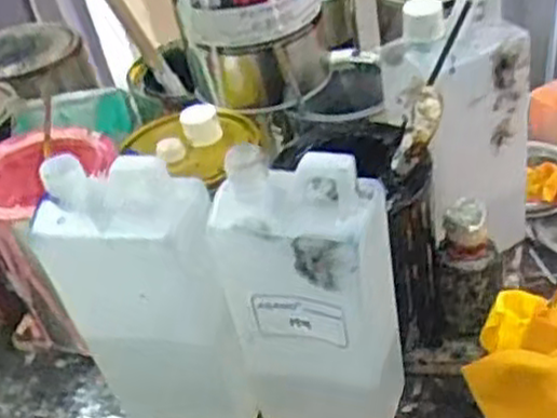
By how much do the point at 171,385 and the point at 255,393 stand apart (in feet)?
0.195

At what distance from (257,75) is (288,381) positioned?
8.93 inches

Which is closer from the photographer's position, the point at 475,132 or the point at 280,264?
the point at 280,264

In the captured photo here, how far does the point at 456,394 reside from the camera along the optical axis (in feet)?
1.925

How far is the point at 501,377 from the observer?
19.06 inches

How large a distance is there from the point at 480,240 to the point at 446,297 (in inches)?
2.08

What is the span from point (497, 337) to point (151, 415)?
258 millimetres

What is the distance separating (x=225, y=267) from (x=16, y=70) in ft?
1.318

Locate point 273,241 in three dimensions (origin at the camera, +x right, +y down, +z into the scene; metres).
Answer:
(-0.002, 0.019, 0.466)

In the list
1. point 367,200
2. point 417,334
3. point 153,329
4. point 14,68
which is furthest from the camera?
point 14,68

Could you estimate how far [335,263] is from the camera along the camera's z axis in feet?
1.525

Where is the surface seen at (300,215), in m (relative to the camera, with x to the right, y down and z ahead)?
(0.013, 0.004, 0.468)

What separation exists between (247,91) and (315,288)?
8.15 inches

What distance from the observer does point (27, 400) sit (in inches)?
25.93

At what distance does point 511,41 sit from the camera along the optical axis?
1.885 ft

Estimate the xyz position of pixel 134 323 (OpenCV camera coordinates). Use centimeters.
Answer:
(-9.1, 7.5, 53.9)

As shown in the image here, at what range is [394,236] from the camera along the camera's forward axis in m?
0.550

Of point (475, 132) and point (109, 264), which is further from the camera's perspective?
point (475, 132)

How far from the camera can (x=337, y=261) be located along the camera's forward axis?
1.520 ft

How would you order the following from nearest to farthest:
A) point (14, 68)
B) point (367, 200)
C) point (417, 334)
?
point (367, 200) < point (417, 334) < point (14, 68)

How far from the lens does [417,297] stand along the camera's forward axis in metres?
0.581

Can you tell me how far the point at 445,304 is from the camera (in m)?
0.587
